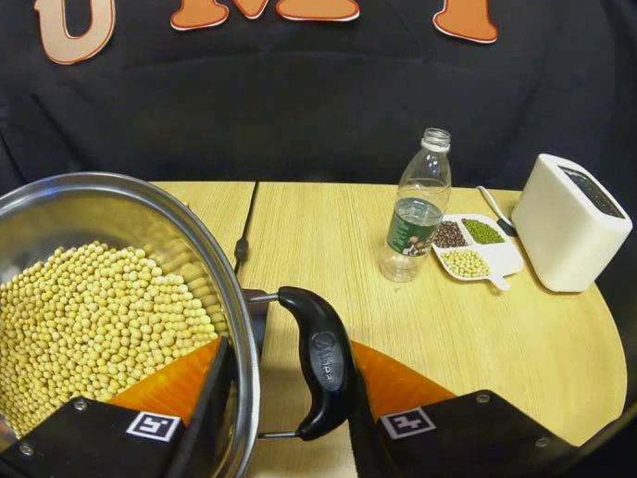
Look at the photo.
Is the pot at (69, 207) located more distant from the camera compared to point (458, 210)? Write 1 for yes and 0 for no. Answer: 0
